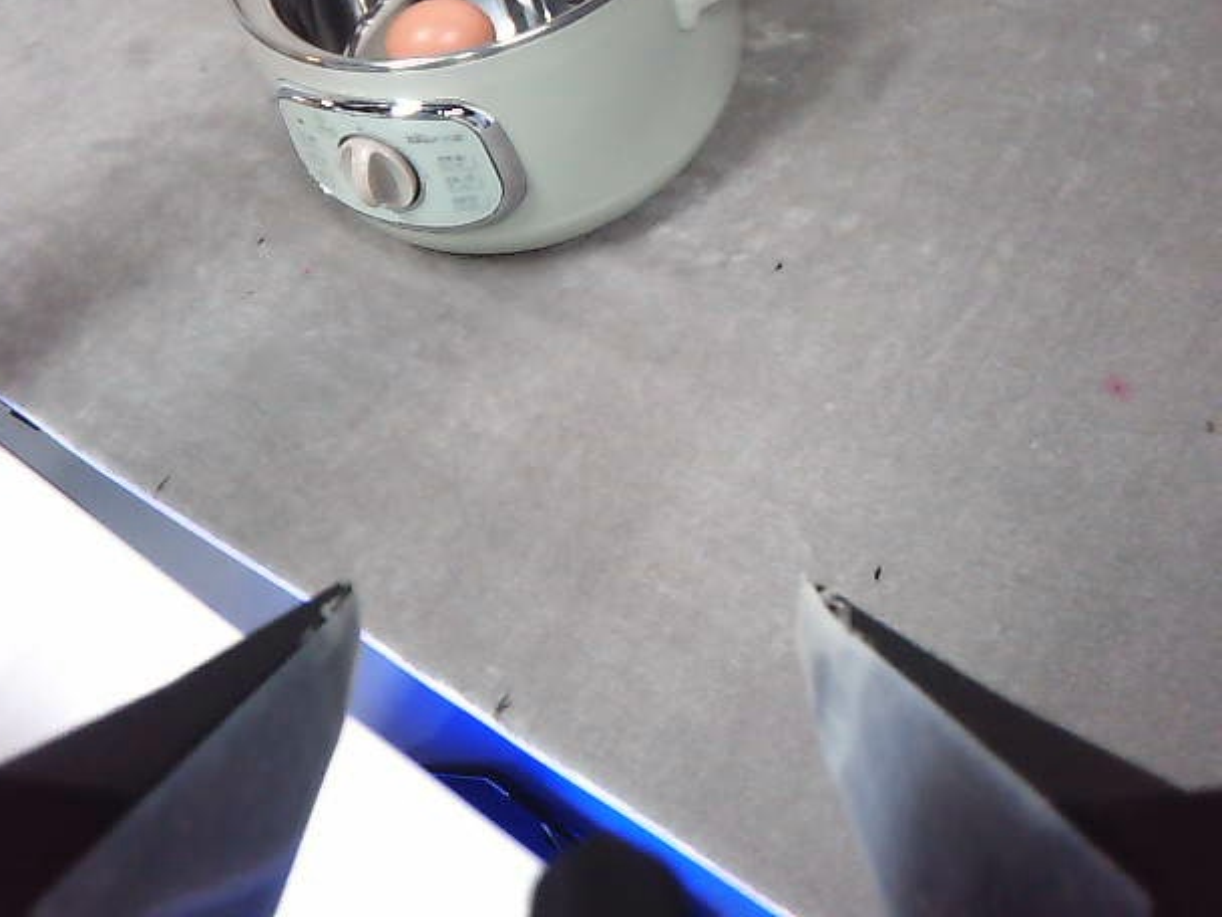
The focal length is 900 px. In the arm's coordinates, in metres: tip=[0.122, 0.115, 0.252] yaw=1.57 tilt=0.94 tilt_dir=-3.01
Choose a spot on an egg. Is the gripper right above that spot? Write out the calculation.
Egg: at (441, 29)
Going straight down, the gripper lands at: (711, 866)
Error right in the image ≈ -0.105 m
Error up in the image ≈ 0.372 m
Image right, in the arm's axes = (cos(yaw), sin(yaw)) = (cos(1.57), sin(1.57)) = (0.001, 1.000)
Image up, in the arm's axes = (-sin(yaw), cos(yaw)) = (-1.000, 0.001)
Move = error right · image right + error up · image up = -0.105 · (0.001, 1.000) + 0.372 · (-1.000, 0.001) = (-0.372, -0.105) m
Goal = tip + move = (0.122, 0.115) + (-0.372, -0.105) = (-0.250, 0.010) m
Length of the move = √((-0.372)² + (-0.105)²) = 0.387 m
Lined up (within 0.02 m)? 0.387 ≥ 0.02, so no
